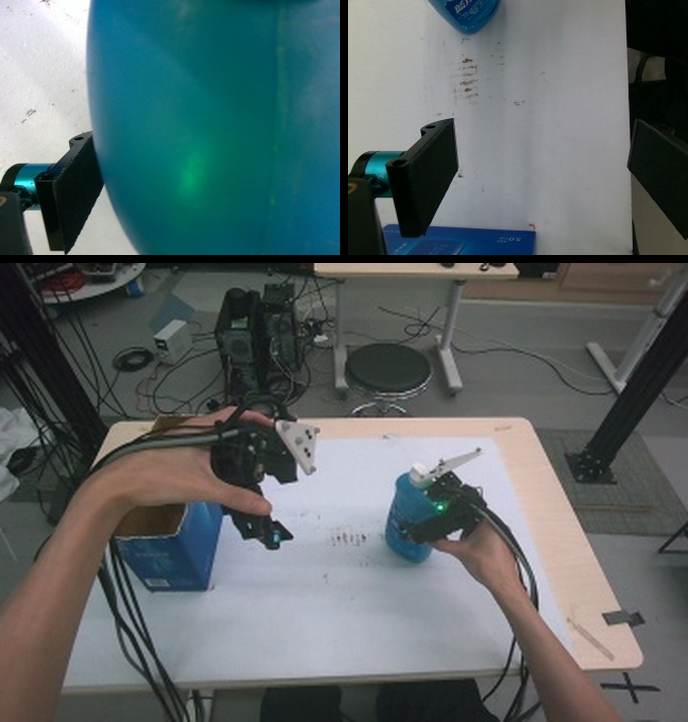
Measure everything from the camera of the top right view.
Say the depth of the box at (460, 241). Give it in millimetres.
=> It's roughly 324 mm from the lens.
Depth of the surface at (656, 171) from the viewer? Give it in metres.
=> About 0.088 m from the camera.
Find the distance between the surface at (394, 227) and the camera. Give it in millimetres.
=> The camera is 372 mm from the surface at (394, 227).
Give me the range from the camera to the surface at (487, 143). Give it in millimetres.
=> I'd estimate 358 mm.
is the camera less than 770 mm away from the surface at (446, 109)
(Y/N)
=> Y.
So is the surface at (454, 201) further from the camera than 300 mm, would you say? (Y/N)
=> Y.
